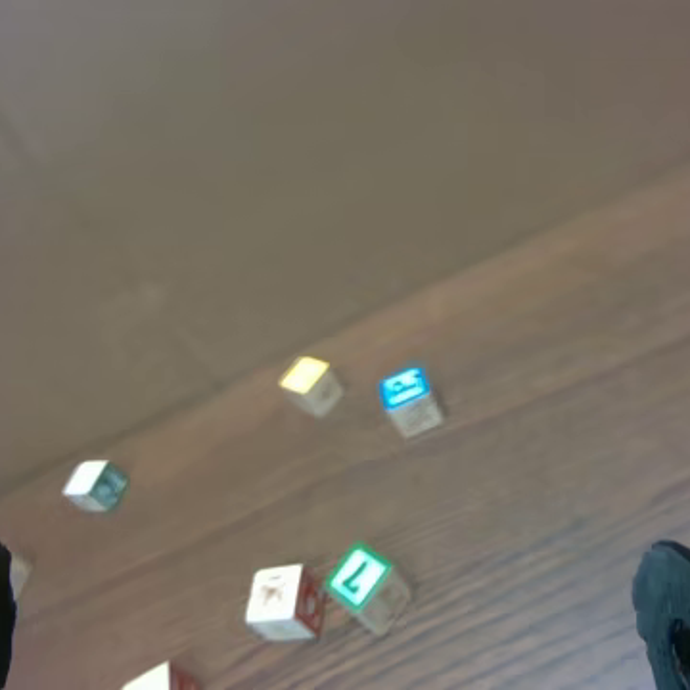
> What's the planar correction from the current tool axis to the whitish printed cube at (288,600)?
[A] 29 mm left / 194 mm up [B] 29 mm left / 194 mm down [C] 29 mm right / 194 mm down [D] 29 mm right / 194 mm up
[B]
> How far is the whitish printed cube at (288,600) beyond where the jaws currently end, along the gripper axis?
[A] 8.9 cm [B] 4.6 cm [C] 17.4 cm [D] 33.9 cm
[C]
